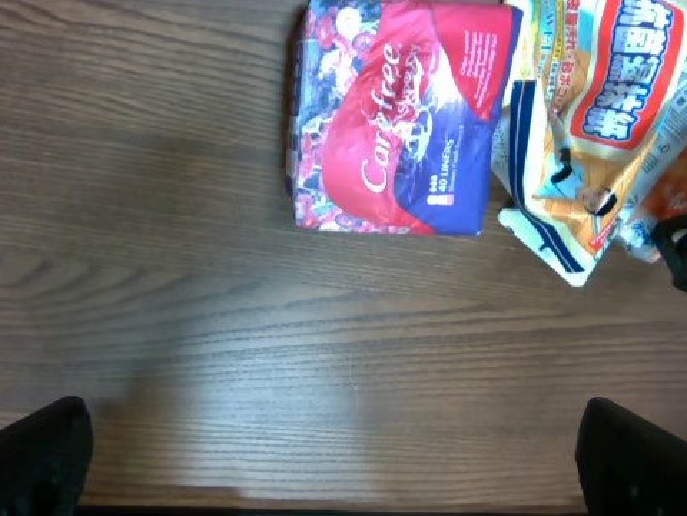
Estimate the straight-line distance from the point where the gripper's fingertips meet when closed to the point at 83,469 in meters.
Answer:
0.049

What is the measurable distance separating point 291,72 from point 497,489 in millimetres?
392

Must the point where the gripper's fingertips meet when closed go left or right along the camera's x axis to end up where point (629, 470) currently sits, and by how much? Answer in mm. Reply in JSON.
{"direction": "right", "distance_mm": 50}

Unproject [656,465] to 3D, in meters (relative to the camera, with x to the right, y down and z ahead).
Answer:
(0.046, 0.031, 0.070)

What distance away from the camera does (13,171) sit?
0.285 m

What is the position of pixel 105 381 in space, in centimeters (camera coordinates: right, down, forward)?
(-17.6, 9.1, 33.4)

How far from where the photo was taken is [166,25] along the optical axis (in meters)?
0.276

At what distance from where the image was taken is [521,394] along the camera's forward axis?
0.396 metres

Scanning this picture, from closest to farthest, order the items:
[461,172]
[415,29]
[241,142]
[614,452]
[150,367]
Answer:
[614,452] → [415,29] → [461,172] → [241,142] → [150,367]

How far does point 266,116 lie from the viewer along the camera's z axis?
0.987 ft

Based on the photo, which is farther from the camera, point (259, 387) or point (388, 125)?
point (259, 387)

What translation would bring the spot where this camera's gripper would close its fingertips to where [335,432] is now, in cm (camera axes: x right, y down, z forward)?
(-0.2, 10.8, 28.3)

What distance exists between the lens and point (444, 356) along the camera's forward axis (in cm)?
37.4

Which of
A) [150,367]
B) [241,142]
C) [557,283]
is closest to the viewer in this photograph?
[241,142]

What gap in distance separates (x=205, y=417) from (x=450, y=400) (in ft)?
0.649

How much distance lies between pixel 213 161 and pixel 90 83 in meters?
0.086

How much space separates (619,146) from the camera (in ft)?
0.879

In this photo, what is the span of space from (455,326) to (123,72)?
29.2 centimetres

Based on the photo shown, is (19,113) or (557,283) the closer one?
(19,113)

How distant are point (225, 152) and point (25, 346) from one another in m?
0.198

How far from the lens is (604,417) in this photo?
8.9cm

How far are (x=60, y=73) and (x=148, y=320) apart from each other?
16.8cm

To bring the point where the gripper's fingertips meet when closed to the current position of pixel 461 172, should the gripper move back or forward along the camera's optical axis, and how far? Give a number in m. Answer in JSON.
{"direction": "forward", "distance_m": 0.173}

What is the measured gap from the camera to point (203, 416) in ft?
1.164

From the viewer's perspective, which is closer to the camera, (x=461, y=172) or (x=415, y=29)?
(x=415, y=29)

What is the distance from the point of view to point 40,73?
272mm

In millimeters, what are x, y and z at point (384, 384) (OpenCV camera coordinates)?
(32, 101, 372)
